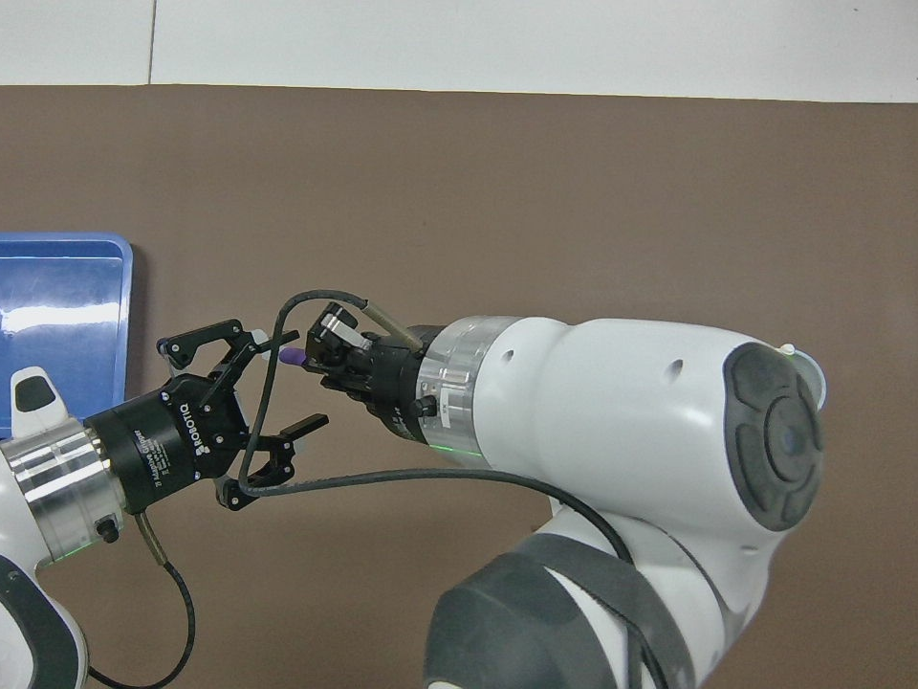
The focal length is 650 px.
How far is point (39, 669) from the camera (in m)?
0.36
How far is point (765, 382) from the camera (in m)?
0.25
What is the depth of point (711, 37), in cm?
95.0
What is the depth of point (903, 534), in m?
0.85
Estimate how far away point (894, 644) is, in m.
0.83
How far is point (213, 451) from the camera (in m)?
0.50
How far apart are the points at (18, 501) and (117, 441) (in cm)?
6.6
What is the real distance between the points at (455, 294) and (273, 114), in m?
0.36
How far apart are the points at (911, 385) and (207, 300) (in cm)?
96.1
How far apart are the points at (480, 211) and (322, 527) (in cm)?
47.8
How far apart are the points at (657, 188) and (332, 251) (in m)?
0.47
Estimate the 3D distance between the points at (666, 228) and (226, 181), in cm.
61.8
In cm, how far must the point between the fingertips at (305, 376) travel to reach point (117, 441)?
16.5
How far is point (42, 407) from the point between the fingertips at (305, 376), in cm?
19.7
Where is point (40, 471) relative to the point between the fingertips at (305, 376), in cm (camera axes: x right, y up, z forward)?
-13.9, -5.2, -15.3
